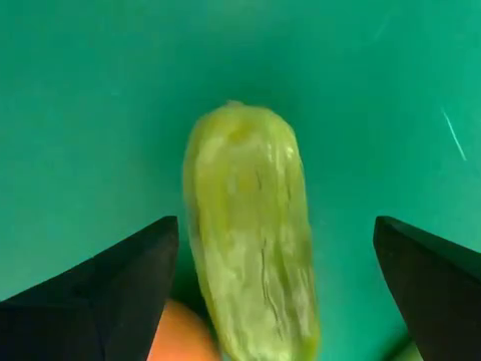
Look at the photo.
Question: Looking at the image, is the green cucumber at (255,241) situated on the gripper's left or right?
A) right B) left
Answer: B) left

